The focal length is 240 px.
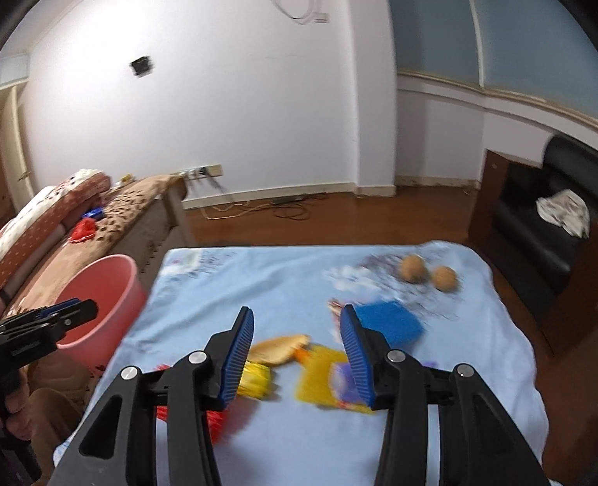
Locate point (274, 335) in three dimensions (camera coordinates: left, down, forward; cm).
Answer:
(2.8, 10.7, 26.1)

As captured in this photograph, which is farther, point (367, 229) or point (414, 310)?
point (367, 229)

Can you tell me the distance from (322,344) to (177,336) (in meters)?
0.182

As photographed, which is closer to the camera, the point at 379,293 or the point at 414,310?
the point at 414,310

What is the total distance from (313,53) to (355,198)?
3.609 feet

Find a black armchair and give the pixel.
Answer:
(553, 229)

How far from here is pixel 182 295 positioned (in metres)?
0.321

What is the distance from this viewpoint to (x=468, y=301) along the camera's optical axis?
0.836ft

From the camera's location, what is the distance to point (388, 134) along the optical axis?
4.723 feet

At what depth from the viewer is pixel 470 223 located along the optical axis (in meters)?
1.123

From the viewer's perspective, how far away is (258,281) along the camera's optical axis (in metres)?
0.333

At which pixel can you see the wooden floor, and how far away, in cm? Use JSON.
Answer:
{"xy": [300, 218], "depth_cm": 151.9}

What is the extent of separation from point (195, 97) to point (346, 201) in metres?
1.336

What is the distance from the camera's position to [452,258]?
312mm

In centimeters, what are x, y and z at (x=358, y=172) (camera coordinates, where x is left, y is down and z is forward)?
(-42.3, -50.1, 161.4)

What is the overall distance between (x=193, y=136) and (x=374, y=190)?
1.397 meters

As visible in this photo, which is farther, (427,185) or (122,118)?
(427,185)

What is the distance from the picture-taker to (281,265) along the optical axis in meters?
0.355

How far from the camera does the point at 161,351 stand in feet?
0.788

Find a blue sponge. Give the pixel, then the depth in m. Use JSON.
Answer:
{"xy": [390, 323], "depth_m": 0.215}
